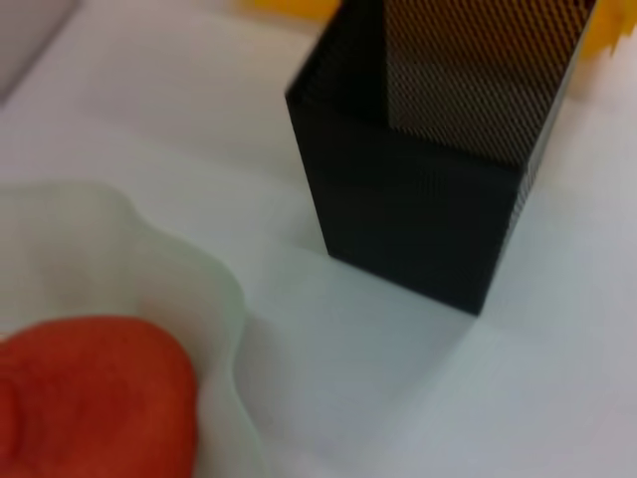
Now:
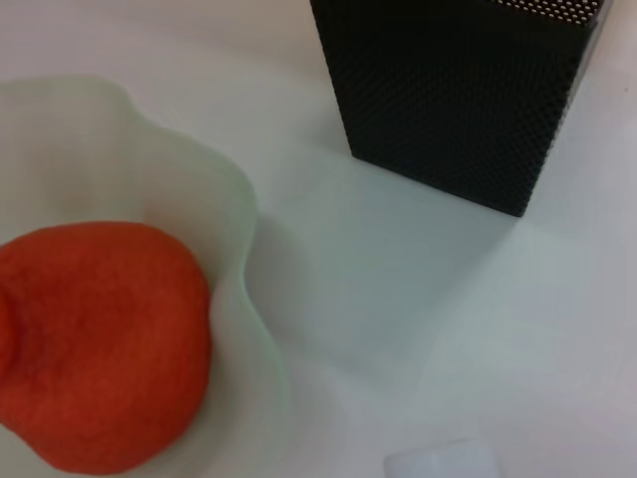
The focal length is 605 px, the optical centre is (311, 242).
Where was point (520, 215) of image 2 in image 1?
[478, 314]
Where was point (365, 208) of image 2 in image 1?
[341, 304]
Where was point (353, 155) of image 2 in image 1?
[330, 255]
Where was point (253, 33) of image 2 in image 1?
[241, 144]
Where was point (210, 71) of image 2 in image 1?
[202, 176]
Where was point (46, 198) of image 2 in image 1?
[46, 292]
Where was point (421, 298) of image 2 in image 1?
[392, 389]
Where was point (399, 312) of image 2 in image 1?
[372, 402]
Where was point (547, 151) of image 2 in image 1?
[497, 262]
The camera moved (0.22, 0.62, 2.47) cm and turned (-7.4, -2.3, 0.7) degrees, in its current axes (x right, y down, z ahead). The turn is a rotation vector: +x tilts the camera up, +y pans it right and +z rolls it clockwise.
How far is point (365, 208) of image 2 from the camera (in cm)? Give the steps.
In image 1: (341, 304)
Lens distortion: small
Without the rotation = (341, 304) rotated by (7.4, 2.3, -0.7) degrees = (366, 225)
Parallax in y = 225 - 208 = 17 px
Pixels from centre = 225 - 242 = -17 px
Depth = (focal length × move down - pixels from centre × move ahead) / parallax = (605 × 0.62 - (-17) × 2.47) / 17 = (375.1 - (-41.99)) / 17 = 417.09 / 17 = 24.5 cm
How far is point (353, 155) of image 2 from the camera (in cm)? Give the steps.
In image 1: (330, 255)
Lens distortion: small
Without the rotation = (330, 255) rotated by (7.4, 2.3, -0.7) degrees = (354, 176)
Parallax in y = 176 - 155 = 21 px
Pixels from centre = 176 - 242 = -66 px
Depth = (focal length × move down - pixels from centre × move ahead) / parallax = (605 × 0.62 - (-66) × 2.47) / 21 = (375.1 - (-163.02)) / 21 = 538.12 / 21 = 25.6 cm
